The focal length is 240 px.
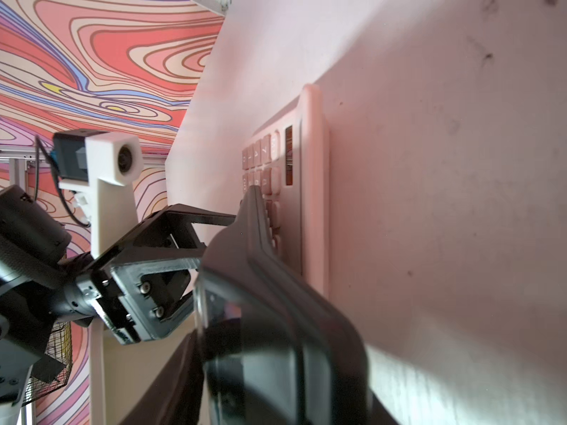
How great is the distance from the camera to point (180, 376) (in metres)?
0.069

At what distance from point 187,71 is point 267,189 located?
36.8 centimetres

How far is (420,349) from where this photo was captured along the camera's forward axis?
0.117 metres

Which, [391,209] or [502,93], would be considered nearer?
[502,93]

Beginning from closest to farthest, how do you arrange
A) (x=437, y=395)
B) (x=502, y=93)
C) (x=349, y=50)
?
(x=502, y=93) < (x=437, y=395) < (x=349, y=50)

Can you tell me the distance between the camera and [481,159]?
0.305 feet

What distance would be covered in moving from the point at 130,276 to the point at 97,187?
0.219 ft

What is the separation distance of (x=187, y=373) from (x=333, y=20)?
0.178 m

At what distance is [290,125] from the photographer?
13.7cm

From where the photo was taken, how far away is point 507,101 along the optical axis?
0.087 m

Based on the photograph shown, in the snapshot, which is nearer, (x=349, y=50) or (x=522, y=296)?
(x=522, y=296)

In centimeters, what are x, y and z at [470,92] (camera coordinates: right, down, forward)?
(6.9, -4.1, 9.4)

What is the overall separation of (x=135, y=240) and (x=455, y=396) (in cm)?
21.3

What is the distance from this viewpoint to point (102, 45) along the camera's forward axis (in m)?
0.338

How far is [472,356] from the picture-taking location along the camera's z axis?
0.100m

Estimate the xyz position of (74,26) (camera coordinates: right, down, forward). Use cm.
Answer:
(-28.7, -23.9, 30.2)

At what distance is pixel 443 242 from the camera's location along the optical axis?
4.15 inches
